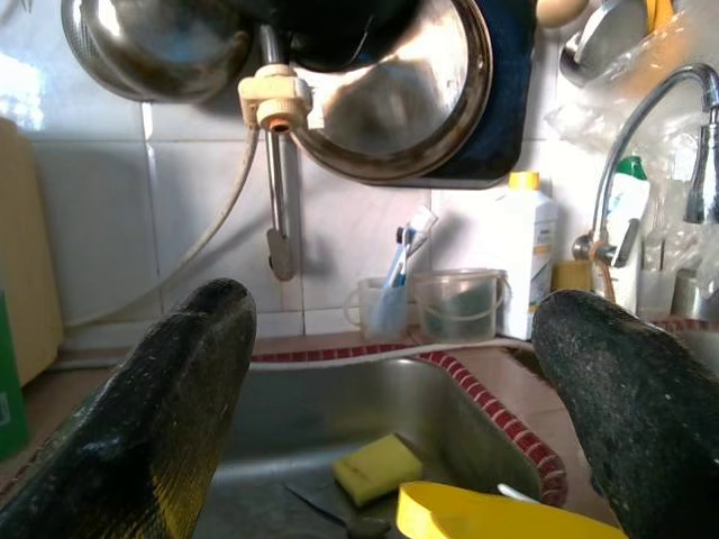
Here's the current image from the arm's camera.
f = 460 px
> Tell me the distance from the camera to point (179, 277). Tell me briefly.
Approximately 60.1 centimetres.
> What is the distance between point (135, 35) and point (112, 67), measured point to point? Tell me briefly.
That's roughly 5.4 centimetres.
> Along the viewing direction, how far away is point (112, 67)? Tell me briefly.
It's 46.9 centimetres away.
> Taking depth into account, what's the distance between point (179, 277) and point (427, 294)? Tell me briefly.
Around 32.8 centimetres, point to point.
> Nearer to camera: point (504, 502), or point (135, 35)? Tell me briefly.
Point (504, 502) is nearer.
> Quick one: depth of point (43, 345)? Tell me briefly.
The depth is 49.5 centimetres.
> how far away is point (379, 503) from point (43, 345)
Tell me briefly.
Straight line: 41.8 centimetres.
> Along the viewing direction, how far away is point (427, 294)? Tell me briefly.
I'd estimate 57.5 centimetres.
